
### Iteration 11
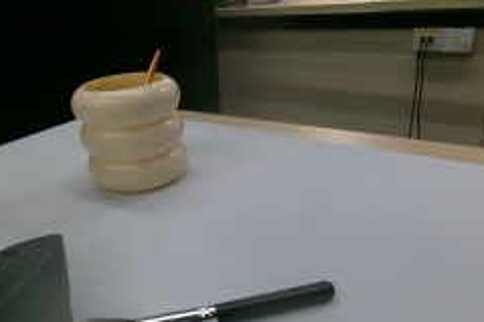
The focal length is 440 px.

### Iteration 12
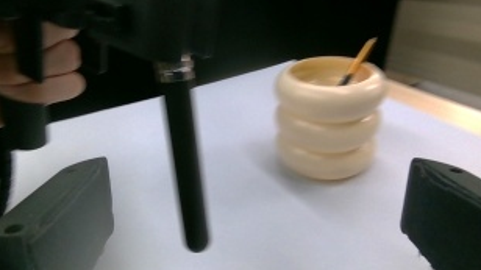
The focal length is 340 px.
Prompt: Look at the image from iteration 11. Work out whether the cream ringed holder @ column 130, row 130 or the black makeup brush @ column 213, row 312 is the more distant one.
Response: The cream ringed holder is the more distant one.


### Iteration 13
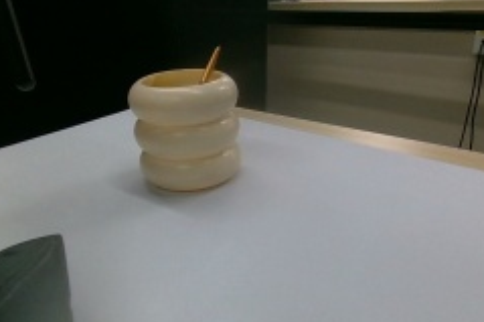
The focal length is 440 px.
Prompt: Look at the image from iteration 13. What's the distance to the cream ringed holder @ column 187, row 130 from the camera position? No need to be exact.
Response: Roughly 0.39 m.

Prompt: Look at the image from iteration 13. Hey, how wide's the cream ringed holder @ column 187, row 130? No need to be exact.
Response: About 0.10 m, judging by the image.

